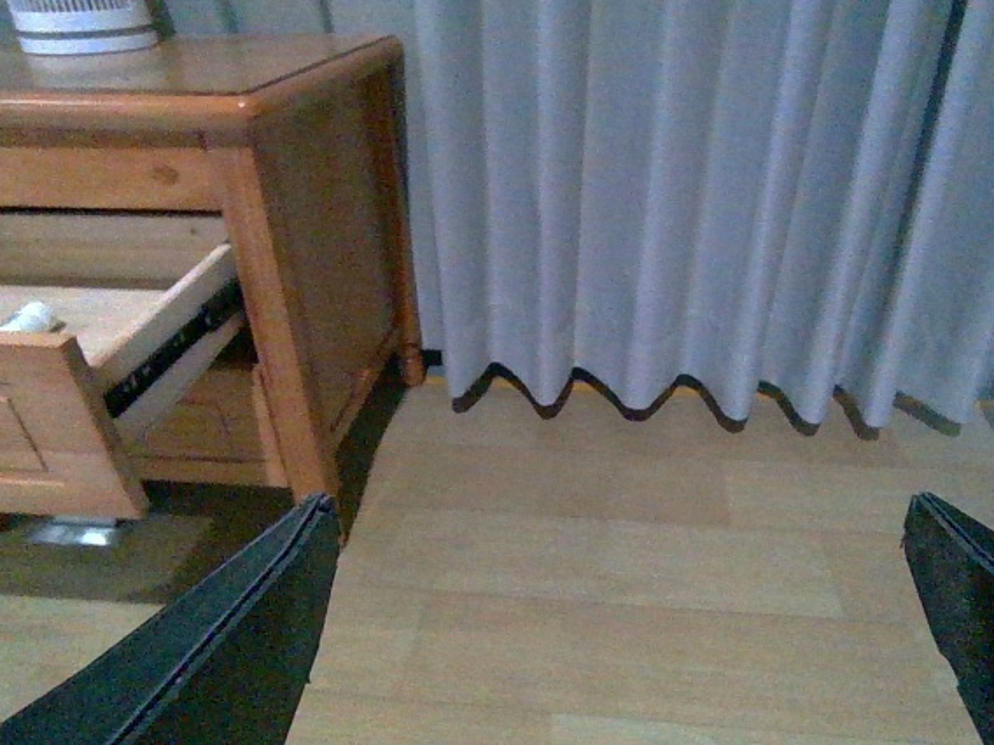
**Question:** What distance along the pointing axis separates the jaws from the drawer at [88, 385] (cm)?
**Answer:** To be level with the drawer at [88, 385], the gripper must still advance 27.1 centimeters.

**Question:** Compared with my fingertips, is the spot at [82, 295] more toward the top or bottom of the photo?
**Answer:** The spot at [82, 295] is closer to the top edge than the fingertips.

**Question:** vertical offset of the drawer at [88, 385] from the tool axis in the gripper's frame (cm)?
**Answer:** For the arm to point straight at the drawer at [88, 385], its up/down shift in the gripper's frame is 14.7 centimeters down.

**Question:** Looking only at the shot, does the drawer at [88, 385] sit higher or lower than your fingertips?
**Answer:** In the shot, the drawer at [88, 385] appears higher than the fingertips.

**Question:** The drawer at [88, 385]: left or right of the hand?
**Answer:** To bring the tool in line with the drawer at [88, 385], nudge it left.

